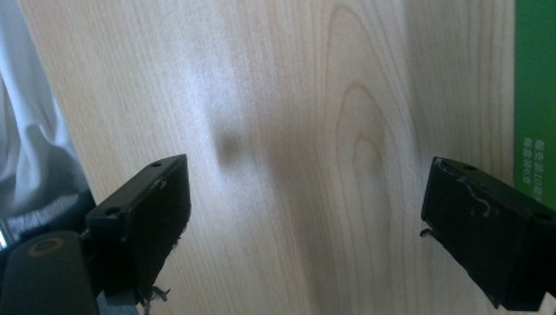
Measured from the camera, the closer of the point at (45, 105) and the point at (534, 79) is the point at (534, 79).
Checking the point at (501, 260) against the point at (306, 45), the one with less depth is the point at (501, 260).
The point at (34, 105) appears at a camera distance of 16.5 centimetres.
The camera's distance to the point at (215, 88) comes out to 11.8 centimetres.
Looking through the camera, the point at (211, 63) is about 11.6 centimetres away.
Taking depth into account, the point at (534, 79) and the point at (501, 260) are 7.4 centimetres apart.
